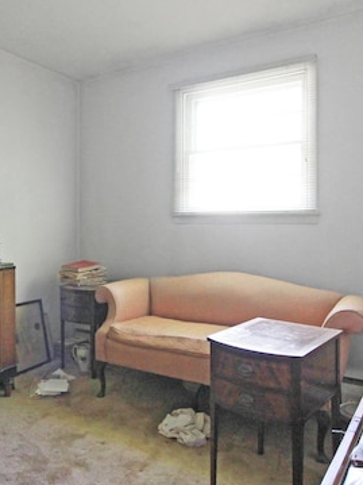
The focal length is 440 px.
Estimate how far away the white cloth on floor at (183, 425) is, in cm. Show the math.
Opposite edges: (157, 427), (210, 427)
Real size ≈ 31.1 cm
Apparent size = 210 - 157 = 53 px
Depth = focal length * real size / apparent size = 440 * 31.1 / 53 = 258.2 cm
